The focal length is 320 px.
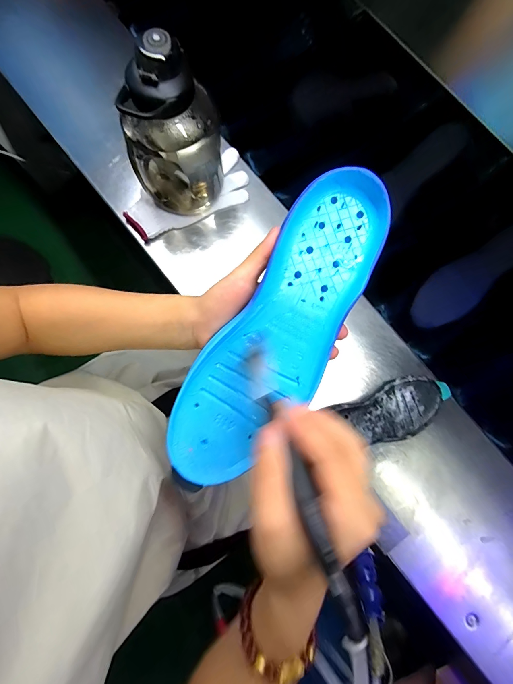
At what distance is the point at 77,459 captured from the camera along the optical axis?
21.5 cm

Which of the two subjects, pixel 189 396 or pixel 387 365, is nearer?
pixel 189 396

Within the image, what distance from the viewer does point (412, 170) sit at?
574mm

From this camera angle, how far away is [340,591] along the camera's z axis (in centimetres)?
14.5

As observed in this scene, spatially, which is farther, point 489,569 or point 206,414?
point 489,569

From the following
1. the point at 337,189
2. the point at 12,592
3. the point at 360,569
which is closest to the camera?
the point at 12,592

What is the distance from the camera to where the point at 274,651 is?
0.659 ft

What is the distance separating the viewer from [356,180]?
0.836ft

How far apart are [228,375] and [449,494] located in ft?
1.417

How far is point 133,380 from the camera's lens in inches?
16.98

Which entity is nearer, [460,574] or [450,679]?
[460,574]

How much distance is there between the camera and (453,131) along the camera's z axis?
54.9cm

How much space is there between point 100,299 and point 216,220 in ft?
1.047

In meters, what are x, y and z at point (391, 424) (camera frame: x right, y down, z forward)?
(0.204, 0.125, 0.487)

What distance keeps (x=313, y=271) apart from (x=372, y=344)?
0.967 feet

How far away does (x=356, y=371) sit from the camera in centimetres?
51.9

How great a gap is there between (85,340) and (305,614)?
0.282m

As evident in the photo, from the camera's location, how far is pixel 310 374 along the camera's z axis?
0.277 metres

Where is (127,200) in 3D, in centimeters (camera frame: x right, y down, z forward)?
(-22.0, -24.2, 54.9)

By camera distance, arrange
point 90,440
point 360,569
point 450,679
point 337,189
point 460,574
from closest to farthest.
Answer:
point 90,440 < point 337,189 < point 360,569 < point 460,574 < point 450,679

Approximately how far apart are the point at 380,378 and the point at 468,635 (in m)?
0.382

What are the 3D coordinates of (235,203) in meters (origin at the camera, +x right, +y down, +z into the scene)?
(-0.036, -0.242, 0.561)

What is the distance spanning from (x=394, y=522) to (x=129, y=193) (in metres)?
0.673
